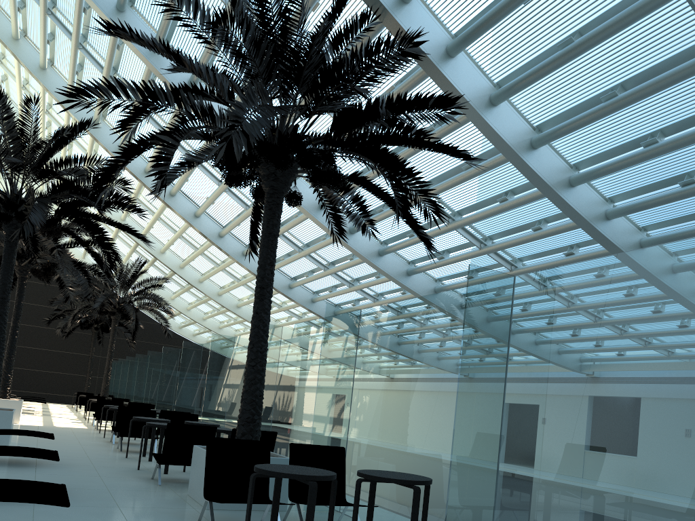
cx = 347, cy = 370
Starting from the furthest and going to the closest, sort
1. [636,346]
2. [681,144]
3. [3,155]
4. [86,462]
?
[3,155] > [86,462] > [681,144] > [636,346]

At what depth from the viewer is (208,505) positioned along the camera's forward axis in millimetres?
6816

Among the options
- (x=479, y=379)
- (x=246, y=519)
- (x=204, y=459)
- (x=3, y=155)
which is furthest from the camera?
(x=3, y=155)

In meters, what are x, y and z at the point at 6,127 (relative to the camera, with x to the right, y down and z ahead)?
(-6.10, -4.35, 10.58)

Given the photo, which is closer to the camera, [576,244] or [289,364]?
[289,364]

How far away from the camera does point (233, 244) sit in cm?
1946

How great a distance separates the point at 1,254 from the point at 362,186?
1134cm

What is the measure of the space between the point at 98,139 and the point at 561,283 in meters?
16.9

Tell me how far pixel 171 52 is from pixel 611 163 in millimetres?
6340

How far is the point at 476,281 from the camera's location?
16.6 ft

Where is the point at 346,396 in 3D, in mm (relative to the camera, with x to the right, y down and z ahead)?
(-13, 336, 7653)

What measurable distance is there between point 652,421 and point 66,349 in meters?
35.3

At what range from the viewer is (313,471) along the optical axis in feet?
16.2

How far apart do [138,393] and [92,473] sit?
14.6 meters

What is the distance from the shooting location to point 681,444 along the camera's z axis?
3.71 m

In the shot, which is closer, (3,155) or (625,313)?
(625,313)

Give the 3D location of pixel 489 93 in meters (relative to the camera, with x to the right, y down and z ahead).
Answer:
(2.12, -4.12, 8.82)

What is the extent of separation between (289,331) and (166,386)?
8.94m

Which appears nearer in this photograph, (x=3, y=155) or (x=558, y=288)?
(x=558, y=288)

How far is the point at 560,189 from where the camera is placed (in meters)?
9.47

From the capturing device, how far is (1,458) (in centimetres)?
923

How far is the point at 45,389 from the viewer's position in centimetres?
3357

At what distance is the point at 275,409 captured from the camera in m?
10.1
